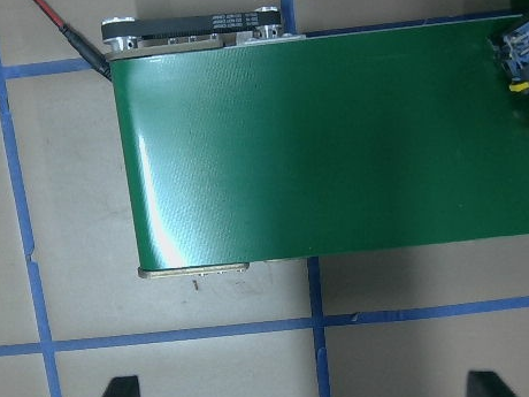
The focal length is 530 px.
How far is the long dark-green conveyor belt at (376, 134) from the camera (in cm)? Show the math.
Real size ≈ 14.7 cm
Edges: (366, 33), (388, 248)
Apparent size = √((388 − 366)² + (248 − 33)²) = 216 px
Distance = focal length × real size / apparent size = 530 × 14.7 / 216 = 36.1 cm
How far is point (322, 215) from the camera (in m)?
0.372
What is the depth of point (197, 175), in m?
0.369
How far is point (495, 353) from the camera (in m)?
0.466
